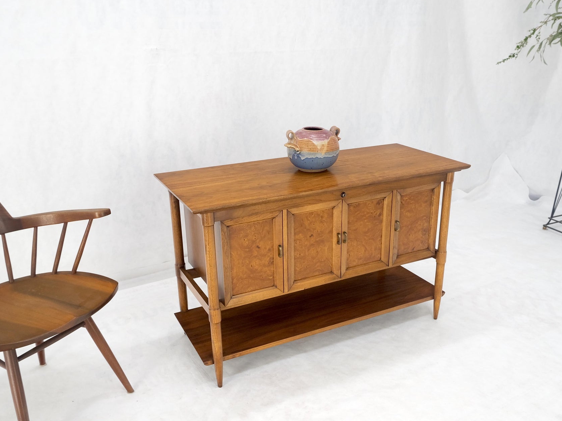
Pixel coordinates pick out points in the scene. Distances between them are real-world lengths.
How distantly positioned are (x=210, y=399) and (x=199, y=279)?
1.16 meters

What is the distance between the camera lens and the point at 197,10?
296cm

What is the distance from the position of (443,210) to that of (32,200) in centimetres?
217

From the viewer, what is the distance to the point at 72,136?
2.83m

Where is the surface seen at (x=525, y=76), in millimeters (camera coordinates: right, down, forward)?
(2095, -1144, 4352)

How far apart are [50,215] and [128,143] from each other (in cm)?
90

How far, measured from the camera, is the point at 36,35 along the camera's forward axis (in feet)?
8.61

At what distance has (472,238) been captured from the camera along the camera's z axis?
3678 mm

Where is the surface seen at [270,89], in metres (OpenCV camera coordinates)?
(-0.06, -0.77, 3.30)

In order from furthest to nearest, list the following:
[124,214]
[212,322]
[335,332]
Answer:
[124,214], [335,332], [212,322]

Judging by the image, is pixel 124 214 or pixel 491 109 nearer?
pixel 124 214

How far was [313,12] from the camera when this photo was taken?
10.9 feet

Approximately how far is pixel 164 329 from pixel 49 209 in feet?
3.09

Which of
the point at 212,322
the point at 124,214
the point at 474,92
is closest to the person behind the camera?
the point at 212,322

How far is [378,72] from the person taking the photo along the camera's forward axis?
3.71m

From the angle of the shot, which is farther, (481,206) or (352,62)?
(481,206)

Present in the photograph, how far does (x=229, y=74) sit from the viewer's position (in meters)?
3.15

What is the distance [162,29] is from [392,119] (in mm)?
1836

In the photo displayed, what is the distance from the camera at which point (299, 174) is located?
7.72ft

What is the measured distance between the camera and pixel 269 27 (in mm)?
3193

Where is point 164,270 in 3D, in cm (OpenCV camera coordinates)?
(-74, 38, 329)

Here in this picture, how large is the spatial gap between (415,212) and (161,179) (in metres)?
1.21
